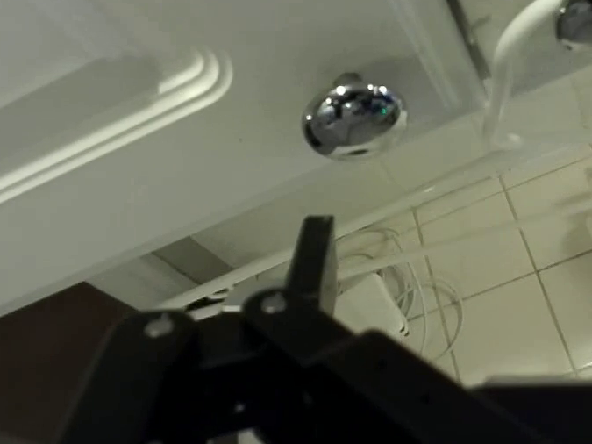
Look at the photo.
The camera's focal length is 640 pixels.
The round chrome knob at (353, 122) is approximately 3 cm in width.
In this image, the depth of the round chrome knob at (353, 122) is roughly 19 cm.
